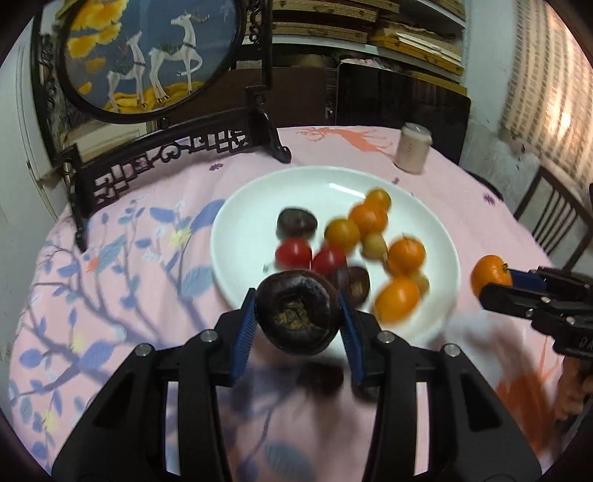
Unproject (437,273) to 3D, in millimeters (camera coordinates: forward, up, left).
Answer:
(205, -40, -148)

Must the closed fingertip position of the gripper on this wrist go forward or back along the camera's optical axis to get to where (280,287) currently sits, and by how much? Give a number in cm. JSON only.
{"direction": "back", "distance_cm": 2.2}

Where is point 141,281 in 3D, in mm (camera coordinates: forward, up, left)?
(195, -49, 163)

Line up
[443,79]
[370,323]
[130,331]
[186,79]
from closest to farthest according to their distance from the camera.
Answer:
[370,323], [130,331], [186,79], [443,79]

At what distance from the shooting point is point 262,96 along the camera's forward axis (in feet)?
1.190

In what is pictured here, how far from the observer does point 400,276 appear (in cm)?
20.3

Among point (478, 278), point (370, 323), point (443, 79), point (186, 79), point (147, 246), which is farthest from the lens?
point (443, 79)

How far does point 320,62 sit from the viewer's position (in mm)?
909

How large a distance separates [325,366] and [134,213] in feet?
1.018

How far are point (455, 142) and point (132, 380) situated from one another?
169.4cm

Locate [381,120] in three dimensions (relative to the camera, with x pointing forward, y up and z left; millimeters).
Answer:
(1019, 596, -440)

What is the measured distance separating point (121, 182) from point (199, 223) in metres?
0.191

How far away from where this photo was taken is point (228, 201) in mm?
237

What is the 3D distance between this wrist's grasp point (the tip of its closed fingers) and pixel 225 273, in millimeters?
71

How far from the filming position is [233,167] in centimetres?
36.8

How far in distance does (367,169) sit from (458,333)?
1.023 feet

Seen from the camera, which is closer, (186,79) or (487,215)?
(186,79)

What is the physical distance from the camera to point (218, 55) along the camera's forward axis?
0.267 metres

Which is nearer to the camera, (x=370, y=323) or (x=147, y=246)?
(x=370, y=323)

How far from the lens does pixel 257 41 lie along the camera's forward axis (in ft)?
0.939

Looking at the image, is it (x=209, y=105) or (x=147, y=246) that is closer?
(x=147, y=246)

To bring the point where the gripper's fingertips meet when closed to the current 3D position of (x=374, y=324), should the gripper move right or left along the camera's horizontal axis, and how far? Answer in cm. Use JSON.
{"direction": "right", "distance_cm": 3.3}

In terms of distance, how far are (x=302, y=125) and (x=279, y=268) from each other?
3.328 ft

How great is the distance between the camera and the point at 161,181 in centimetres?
33.5

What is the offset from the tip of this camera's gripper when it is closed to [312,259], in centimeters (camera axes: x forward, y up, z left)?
(6.5, 1.4, -1.4)

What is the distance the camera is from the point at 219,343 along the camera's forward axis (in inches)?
2.89

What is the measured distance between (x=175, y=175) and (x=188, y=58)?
0.670 ft
